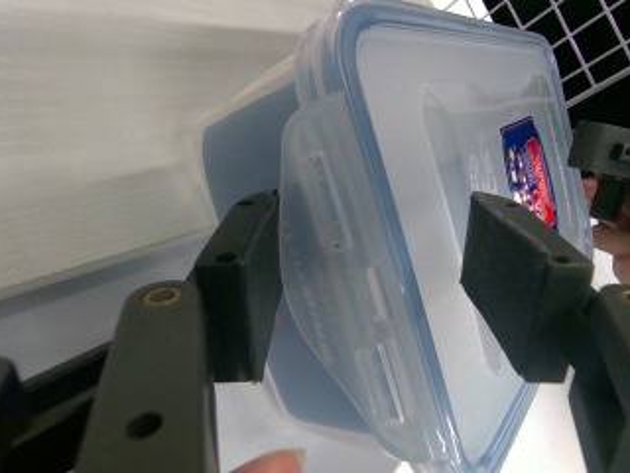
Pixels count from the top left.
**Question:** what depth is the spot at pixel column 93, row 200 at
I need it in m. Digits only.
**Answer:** 0.123

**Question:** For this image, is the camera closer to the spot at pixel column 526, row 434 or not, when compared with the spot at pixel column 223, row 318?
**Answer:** No.

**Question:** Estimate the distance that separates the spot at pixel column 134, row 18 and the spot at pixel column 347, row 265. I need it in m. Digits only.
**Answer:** 0.127

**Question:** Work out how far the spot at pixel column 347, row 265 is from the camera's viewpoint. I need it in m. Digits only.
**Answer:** 0.092

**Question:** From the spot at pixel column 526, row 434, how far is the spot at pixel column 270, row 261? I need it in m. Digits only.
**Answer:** 0.226

